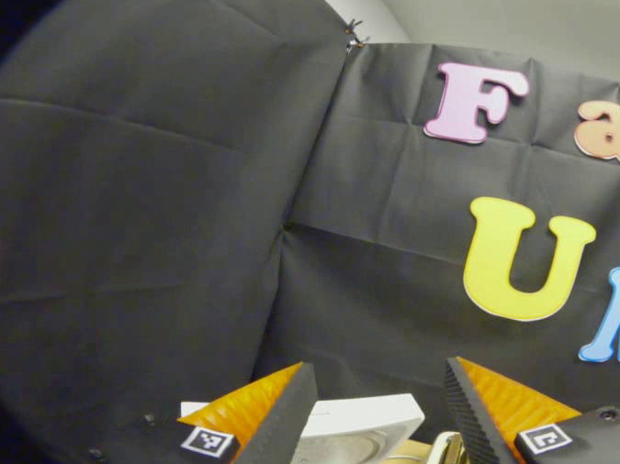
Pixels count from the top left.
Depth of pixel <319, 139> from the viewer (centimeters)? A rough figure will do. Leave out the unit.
92
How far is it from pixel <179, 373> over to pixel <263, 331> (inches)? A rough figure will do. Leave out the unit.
13
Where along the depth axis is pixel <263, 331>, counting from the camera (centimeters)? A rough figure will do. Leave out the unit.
91
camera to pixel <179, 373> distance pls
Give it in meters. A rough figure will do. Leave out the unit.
0.70
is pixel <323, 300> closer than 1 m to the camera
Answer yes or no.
yes
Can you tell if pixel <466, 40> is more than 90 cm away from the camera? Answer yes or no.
yes
